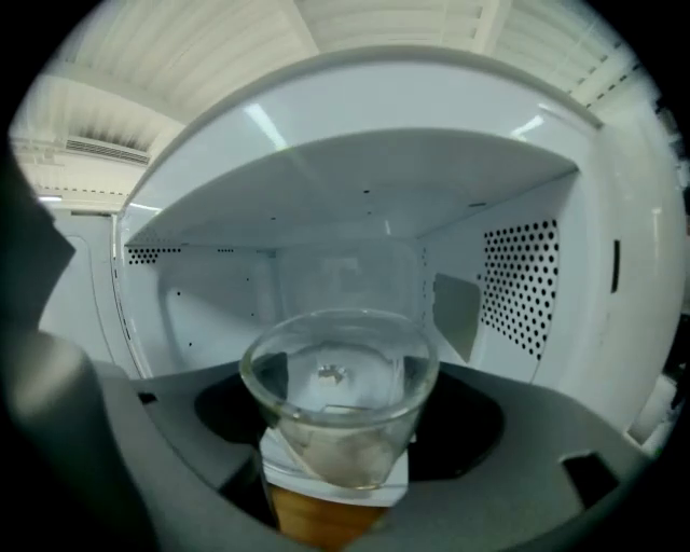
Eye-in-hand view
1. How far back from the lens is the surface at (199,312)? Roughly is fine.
7 inches
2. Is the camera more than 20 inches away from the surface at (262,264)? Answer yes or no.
no
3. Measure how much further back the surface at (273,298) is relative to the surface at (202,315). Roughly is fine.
7 inches
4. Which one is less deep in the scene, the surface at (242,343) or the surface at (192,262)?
the surface at (192,262)
